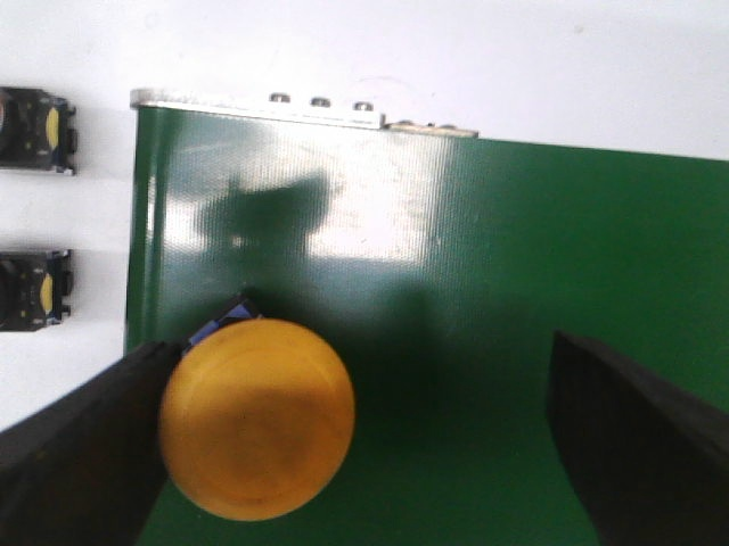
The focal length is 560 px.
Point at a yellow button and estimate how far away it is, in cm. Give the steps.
Location: (256, 415)
Edges: (256, 320), (256, 519)
Size in the image = 519 - 320 = 199 px
Real size ≈ 3.5 cm
Distance from the camera = focal length * real size / size in the image = 560 * 3.5 / 199 = 9.8 cm
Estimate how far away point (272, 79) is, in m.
0.249
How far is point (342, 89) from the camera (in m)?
0.254
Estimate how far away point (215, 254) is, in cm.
18.3
